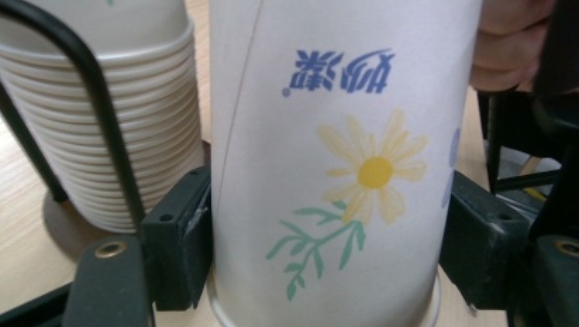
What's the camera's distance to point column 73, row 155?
12.6 centimeters
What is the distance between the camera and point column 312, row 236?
5.7 centimeters
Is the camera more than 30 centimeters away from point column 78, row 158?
No
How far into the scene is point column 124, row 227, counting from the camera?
16.0 centimeters
